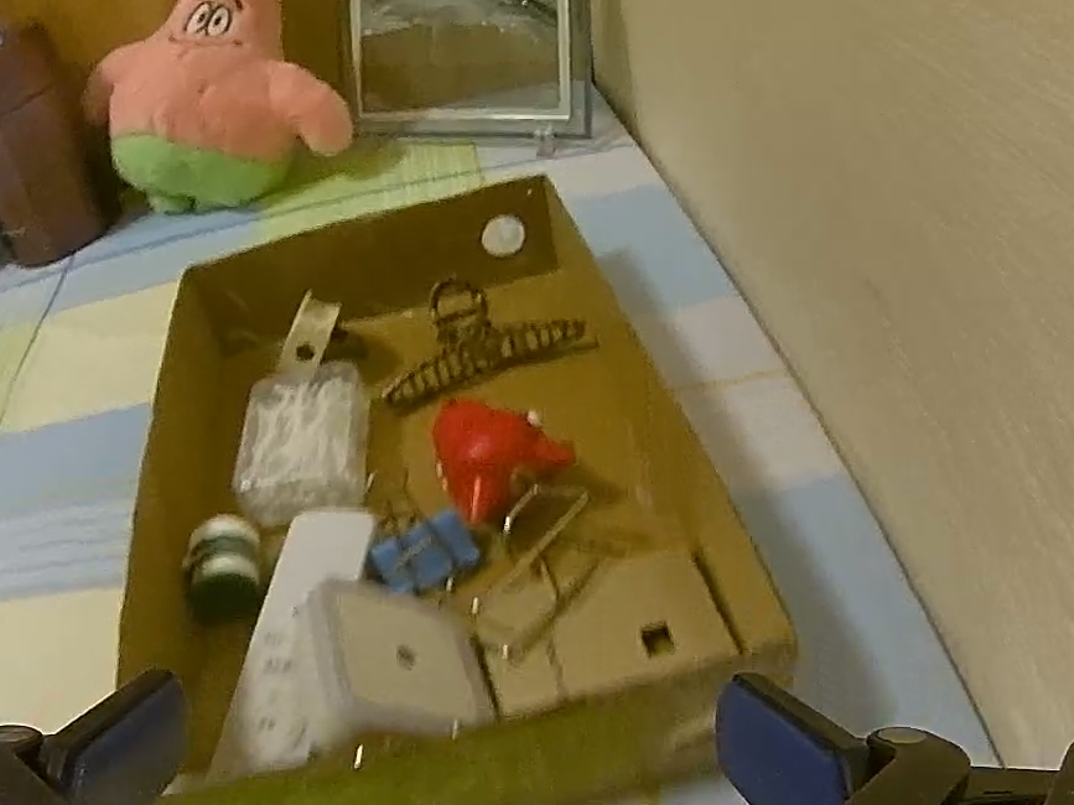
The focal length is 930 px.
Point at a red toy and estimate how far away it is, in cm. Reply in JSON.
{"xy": [492, 451], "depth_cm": 37.7}
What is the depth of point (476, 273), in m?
0.535
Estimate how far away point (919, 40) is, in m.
0.241
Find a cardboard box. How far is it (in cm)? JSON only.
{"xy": [616, 737], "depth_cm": 26.9}
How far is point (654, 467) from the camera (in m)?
0.397
